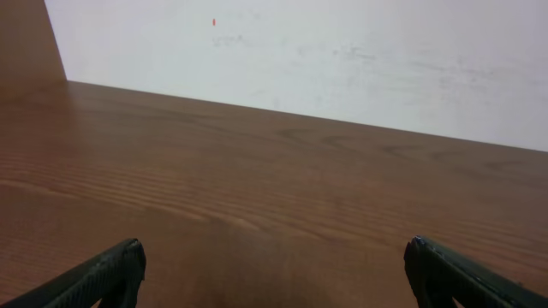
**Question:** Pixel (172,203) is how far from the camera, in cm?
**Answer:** About 34.1 centimeters.

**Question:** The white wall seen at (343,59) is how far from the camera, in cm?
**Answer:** About 54.1 centimeters.

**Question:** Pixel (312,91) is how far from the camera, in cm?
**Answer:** About 58.1 centimeters.

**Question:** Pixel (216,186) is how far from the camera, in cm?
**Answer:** About 37.9 centimeters.

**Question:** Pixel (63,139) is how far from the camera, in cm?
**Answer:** About 43.3 centimeters.

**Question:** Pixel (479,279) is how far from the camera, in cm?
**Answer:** About 6.6 centimeters.

